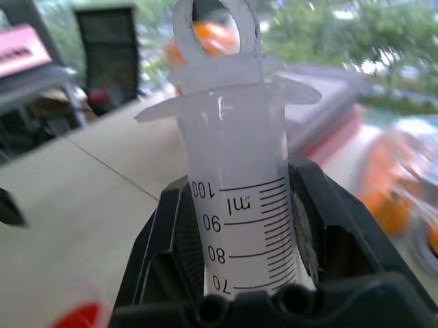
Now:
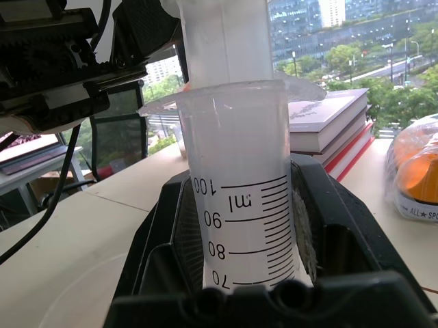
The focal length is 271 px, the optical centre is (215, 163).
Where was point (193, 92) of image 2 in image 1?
moved
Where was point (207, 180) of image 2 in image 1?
moved
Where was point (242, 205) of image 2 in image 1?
moved
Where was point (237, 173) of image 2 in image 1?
moved
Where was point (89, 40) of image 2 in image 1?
out of view
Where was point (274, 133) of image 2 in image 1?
moved
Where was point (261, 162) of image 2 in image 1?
moved
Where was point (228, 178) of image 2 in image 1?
moved
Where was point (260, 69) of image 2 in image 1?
moved
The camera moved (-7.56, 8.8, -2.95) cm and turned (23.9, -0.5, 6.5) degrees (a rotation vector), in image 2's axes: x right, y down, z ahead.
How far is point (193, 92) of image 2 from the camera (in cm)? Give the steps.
Same point in image 1: it moved, so can't triangulate
Depth ≈ 7.5 cm
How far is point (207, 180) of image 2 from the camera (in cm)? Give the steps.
Same point in image 1: it moved, so can't triangulate
Depth ≈ 7.8 cm
